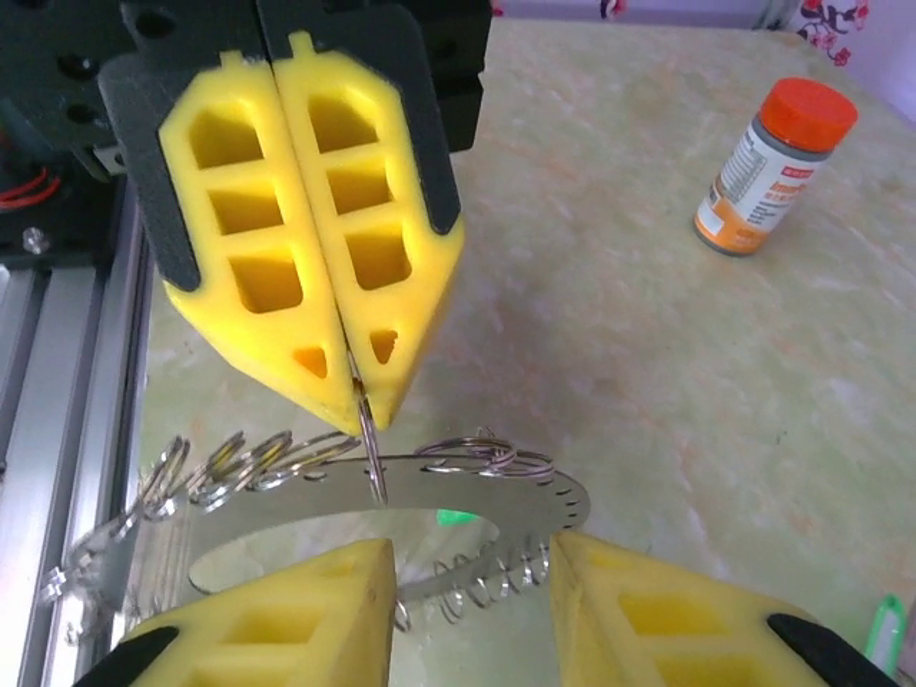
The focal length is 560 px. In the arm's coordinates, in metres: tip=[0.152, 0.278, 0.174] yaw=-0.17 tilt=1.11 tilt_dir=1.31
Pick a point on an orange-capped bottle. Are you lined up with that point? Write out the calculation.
Orange-capped bottle: at (803, 120)
Spot straight below the gripper: below the image
Gap right in the image ≈ 0.211 m
Gap up in the image ≈ 0.271 m
Image right, in the arm's axes = (cos(yaw), sin(yaw)) = (cos(-0.17), sin(-0.17)) = (0.986, -0.169)
Image up, in the arm's axes = (-sin(yaw), cos(yaw)) = (0.169, 0.986)
Move = gap right · image right + gap up · image up = 0.211 · (0.986, -0.169) + 0.271 · (0.169, 0.986) = (0.254, 0.232) m
Goal = tip + move = (0.152, 0.278) + (0.254, 0.232) = (0.406, 0.510) m
Length of the move = √(0.254² + 0.232²) = 0.344 m
Lined up (within 0.02 m)? 0.344 ≥ 0.02, so no
